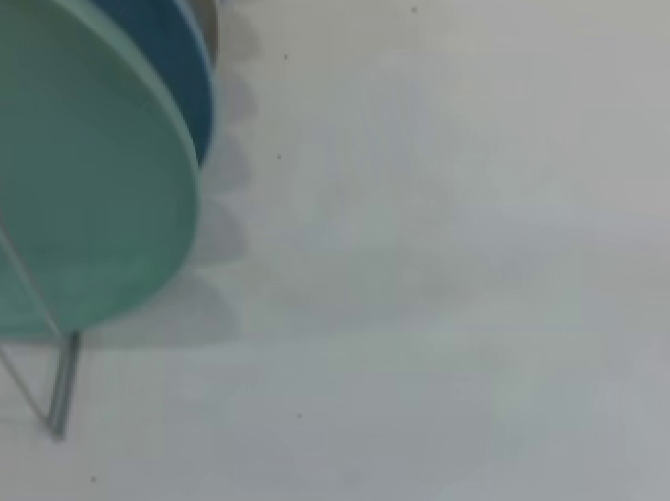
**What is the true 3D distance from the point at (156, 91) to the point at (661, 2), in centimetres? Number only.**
32.3

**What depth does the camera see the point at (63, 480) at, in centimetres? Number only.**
44.6

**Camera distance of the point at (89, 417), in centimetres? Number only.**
46.1

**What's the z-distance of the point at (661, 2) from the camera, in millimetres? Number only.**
597

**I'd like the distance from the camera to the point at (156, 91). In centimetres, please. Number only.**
36.6

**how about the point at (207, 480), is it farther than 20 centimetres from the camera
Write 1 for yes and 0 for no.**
1

